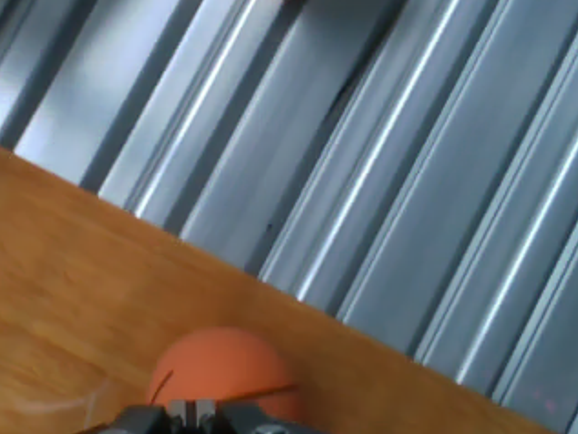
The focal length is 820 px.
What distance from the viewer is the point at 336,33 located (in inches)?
14.39

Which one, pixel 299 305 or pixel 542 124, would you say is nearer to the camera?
pixel 299 305

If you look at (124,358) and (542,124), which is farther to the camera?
(542,124)

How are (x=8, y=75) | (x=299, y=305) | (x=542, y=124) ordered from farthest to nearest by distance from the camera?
(x=542, y=124) → (x=299, y=305) → (x=8, y=75)

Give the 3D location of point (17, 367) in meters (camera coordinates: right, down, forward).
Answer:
(-0.113, 0.063, 0.338)

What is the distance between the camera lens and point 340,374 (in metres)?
0.365

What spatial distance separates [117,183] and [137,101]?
0.120 ft

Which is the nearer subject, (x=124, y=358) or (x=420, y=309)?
(x=124, y=358)

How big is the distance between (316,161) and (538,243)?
0.353 ft

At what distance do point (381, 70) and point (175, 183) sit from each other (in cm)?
10.5

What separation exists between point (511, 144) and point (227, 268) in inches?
5.52

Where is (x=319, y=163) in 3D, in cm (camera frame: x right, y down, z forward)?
(1.4, -2.4, 36.5)

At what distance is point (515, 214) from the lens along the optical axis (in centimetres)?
38.3

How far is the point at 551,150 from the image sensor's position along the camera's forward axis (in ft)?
1.265

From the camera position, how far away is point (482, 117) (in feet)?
1.244

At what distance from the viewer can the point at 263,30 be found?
35.9 centimetres

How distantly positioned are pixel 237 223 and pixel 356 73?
0.085m

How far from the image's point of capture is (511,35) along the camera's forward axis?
0.382 metres

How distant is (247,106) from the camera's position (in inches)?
14.10

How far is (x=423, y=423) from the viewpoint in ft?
1.220

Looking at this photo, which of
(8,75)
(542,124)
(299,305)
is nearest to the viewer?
(8,75)

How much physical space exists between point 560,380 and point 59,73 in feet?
0.852

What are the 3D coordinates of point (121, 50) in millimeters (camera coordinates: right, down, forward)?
(-72, -72, 347)
